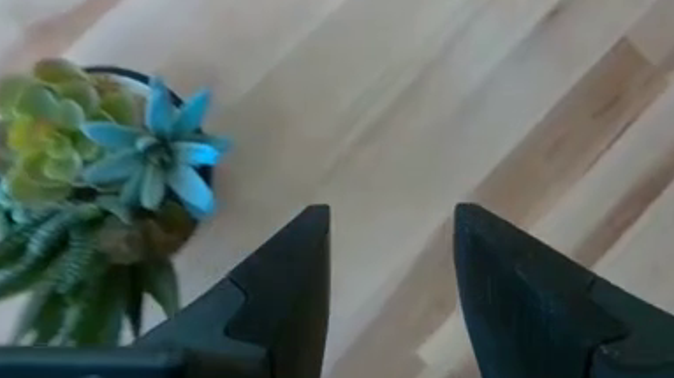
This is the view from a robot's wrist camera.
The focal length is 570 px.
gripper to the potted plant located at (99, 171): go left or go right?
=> That's left.
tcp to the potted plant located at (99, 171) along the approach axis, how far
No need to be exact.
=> 4 inches from the fingertips.
